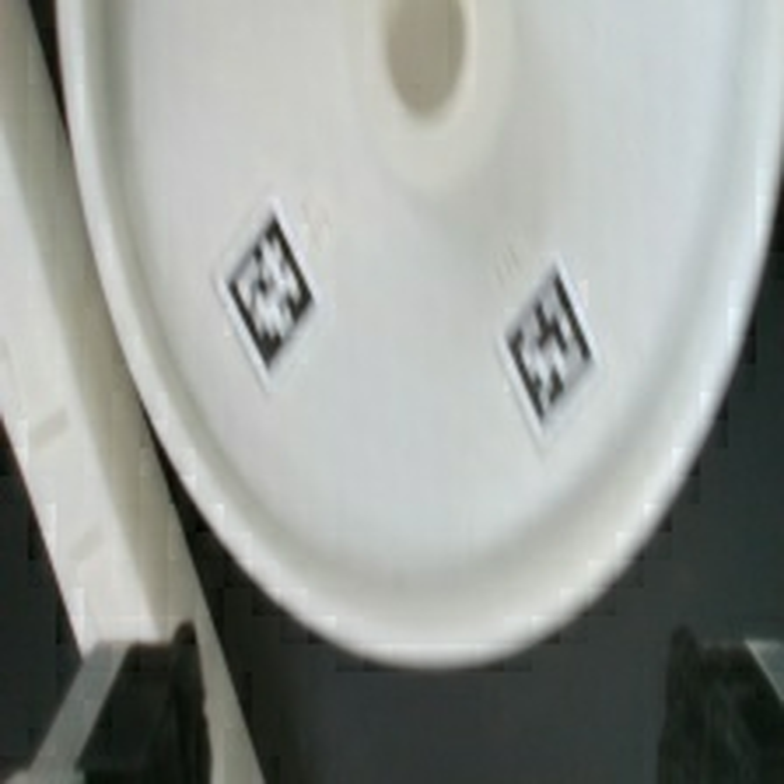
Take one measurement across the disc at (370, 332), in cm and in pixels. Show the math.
Actual span: about 18.6 cm
Edge pixels: (120, 332), (740, 332)
Apparent span = 740 - 120 = 620 px
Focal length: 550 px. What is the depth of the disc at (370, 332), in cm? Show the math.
Distance = focal length * actual span / apparent span = 550 * 18.6 / 620 = 16.5 cm
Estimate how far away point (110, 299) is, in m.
0.159
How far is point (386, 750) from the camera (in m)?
0.195
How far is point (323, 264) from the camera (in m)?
0.170
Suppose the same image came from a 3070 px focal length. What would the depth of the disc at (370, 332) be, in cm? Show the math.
Distance = focal length * actual span / apparent span = 3070 * 18.6 / 620 = 92.1 cm
